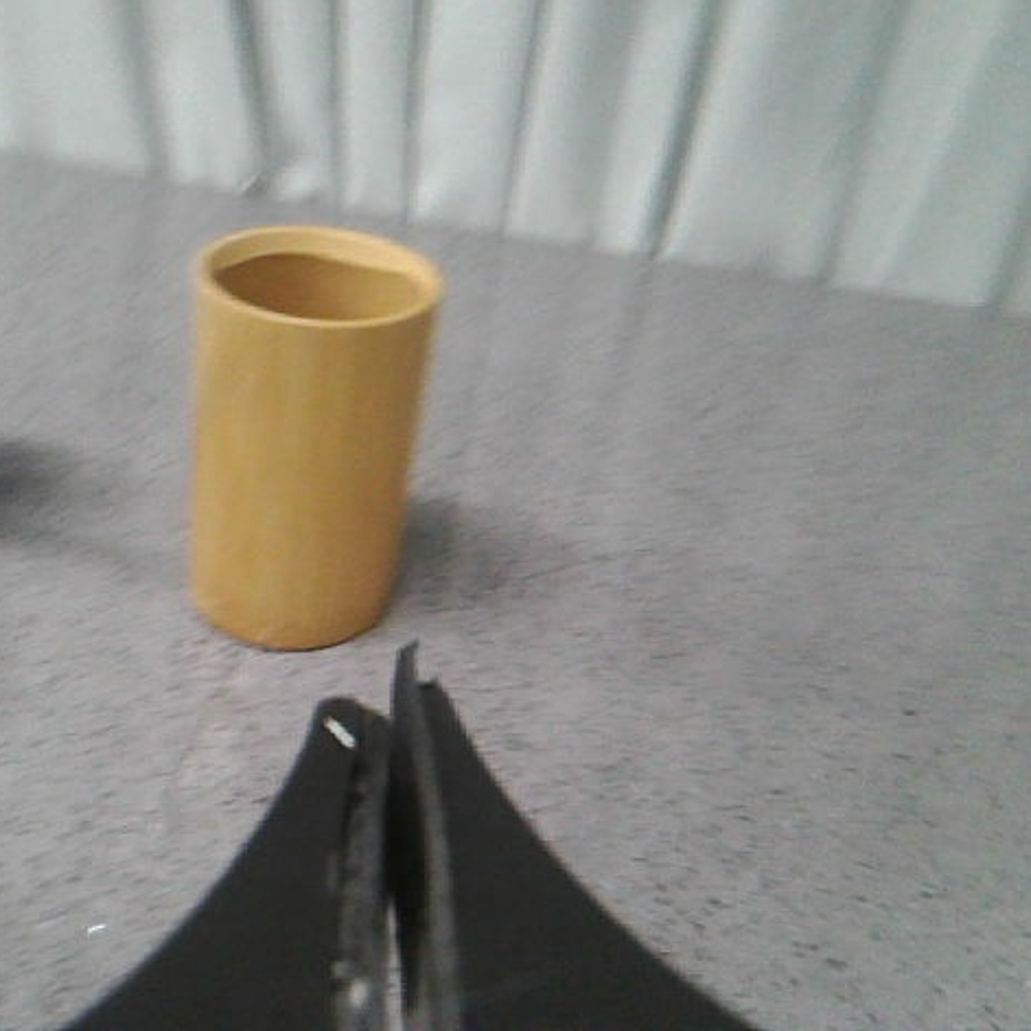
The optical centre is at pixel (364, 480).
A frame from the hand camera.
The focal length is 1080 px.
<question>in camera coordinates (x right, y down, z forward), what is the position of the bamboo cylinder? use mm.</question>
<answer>-18, 15, 361</answer>
